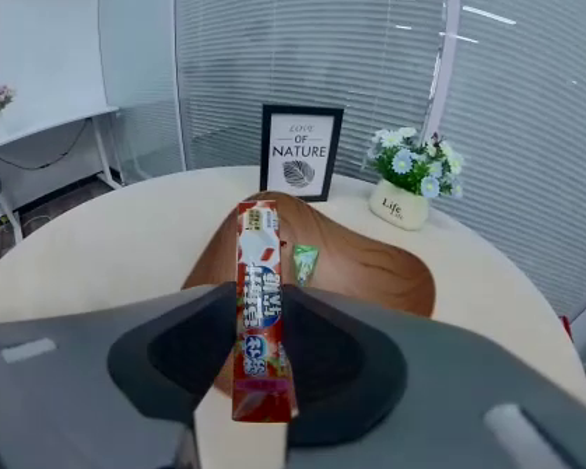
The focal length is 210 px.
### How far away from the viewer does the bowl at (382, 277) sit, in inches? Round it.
Estimated at 10 inches.

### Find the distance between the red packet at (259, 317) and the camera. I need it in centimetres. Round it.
Looks like 11 centimetres.

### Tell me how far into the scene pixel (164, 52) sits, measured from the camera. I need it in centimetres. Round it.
67 centimetres, roughly.

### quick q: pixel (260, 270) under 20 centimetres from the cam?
yes

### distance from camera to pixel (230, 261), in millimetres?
It's 258 millimetres away.

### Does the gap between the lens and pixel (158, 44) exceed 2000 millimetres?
no

